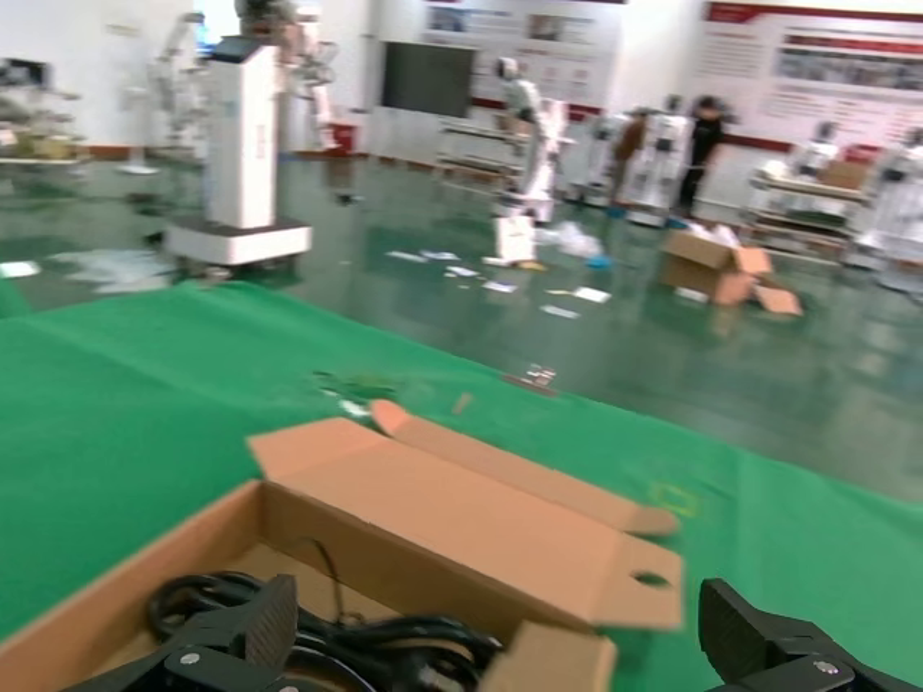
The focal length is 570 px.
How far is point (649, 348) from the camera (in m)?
3.122
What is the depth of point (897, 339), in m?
3.770
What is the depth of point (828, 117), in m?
4.962
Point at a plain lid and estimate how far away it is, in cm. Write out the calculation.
Position in the image: (540, 548)
Edges: (267, 435), (679, 608)
Size in the image = sqrt((679 - 267)^2 + (608 - 435)^2) = 447 px
Physical size: about 31.8 cm
Depth = focal length * physical size / size in the image = 570 * 31.8 / 447 = 40.6 cm
